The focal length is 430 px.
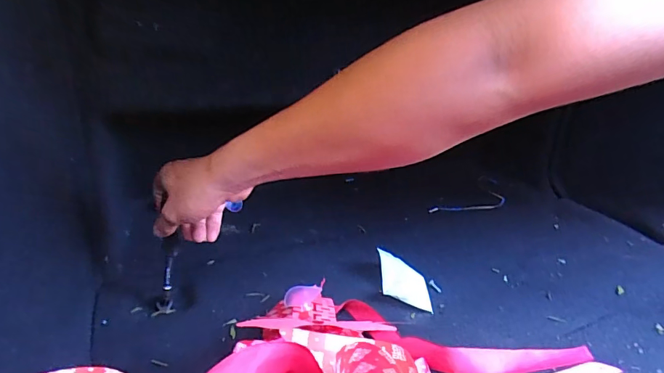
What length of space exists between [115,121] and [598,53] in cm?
55.7

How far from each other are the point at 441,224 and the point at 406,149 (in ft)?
1.569

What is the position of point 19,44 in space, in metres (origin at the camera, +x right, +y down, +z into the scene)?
(-0.345, -0.157, 0.470)

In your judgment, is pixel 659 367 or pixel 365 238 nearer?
pixel 659 367

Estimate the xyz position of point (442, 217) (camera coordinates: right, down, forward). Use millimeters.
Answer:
(209, 58, 807)

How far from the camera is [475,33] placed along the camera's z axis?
279 millimetres

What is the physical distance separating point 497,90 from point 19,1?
0.490 meters

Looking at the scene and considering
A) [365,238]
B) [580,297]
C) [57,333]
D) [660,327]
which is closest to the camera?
[57,333]

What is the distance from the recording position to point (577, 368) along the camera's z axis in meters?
0.395

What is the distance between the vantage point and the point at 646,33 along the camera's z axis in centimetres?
21.6

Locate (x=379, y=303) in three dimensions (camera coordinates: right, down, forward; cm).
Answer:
(6.2, 15.3, 55.7)

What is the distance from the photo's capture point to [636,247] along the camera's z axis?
2.384ft

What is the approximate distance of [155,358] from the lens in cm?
44.9

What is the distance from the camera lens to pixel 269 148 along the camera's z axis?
1.223ft

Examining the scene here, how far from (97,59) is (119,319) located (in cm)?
31.4

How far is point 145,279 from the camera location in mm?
580

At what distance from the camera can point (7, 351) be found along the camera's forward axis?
276 mm

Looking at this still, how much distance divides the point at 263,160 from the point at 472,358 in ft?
0.883

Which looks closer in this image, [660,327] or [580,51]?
[580,51]

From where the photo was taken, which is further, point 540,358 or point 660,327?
point 660,327

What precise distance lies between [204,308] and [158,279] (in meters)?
0.092

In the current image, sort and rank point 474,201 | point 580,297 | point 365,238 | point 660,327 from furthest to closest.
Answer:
point 474,201 → point 365,238 → point 580,297 → point 660,327

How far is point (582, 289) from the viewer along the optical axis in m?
0.586
